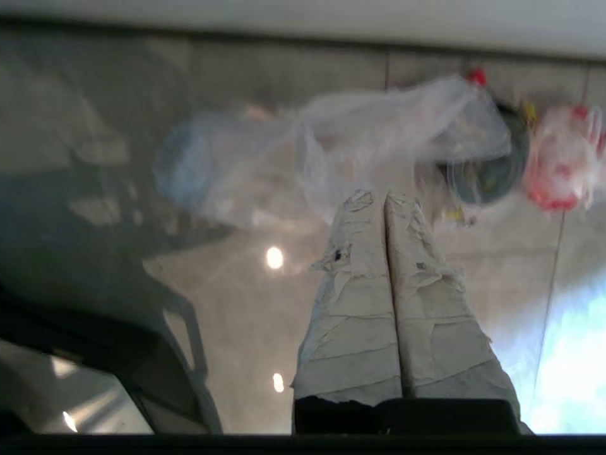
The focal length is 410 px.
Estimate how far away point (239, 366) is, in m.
0.729
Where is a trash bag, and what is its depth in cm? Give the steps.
Location: (576, 172)
Edge pixels: (576, 106), (576, 206)
Span in the image = 206 − 106 = 100 px
Physical span ≈ 17.8 cm
Distance from the camera = focal length × physical span ÷ span in the image = 410 × 17.8 ÷ 100 = 73.0 cm
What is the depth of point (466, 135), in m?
0.540
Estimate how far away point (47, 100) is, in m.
0.557
